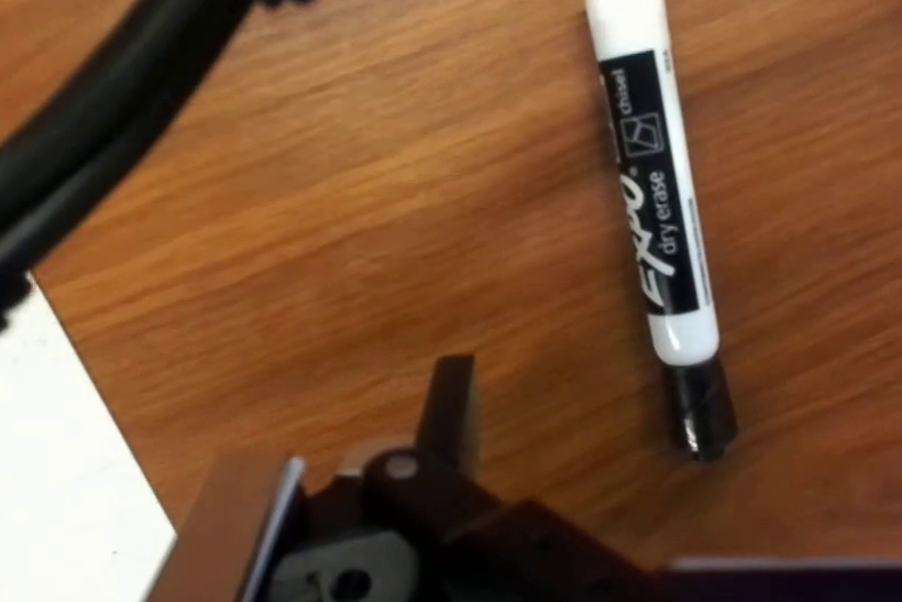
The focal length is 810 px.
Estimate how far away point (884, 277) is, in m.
0.21
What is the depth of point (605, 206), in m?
0.20
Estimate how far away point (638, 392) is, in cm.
21.4
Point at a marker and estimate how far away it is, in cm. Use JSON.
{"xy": [660, 199], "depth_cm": 19.2}
